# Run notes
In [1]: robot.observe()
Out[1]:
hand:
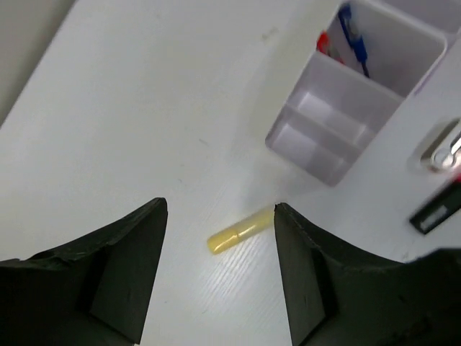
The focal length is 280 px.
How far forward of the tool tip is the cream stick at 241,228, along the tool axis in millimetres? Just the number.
102
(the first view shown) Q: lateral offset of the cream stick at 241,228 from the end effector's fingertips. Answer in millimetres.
20 to the right
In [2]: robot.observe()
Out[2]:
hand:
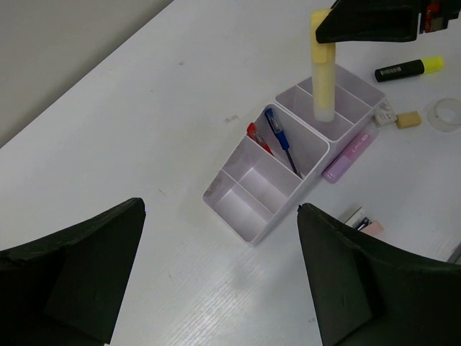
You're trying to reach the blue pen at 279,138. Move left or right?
right
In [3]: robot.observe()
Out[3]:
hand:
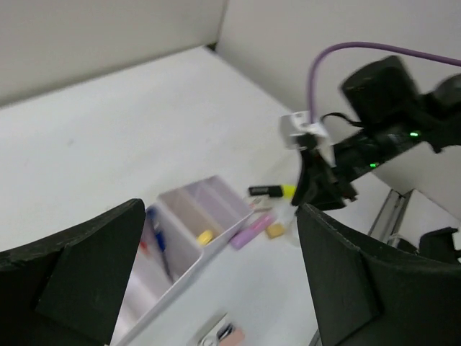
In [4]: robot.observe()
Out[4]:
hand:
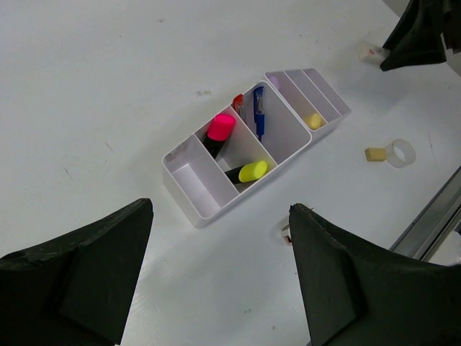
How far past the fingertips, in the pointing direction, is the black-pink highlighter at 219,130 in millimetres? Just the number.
179
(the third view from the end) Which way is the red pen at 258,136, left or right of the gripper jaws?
right
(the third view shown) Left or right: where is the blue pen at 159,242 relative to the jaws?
left
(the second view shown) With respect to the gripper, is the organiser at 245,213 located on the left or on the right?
right
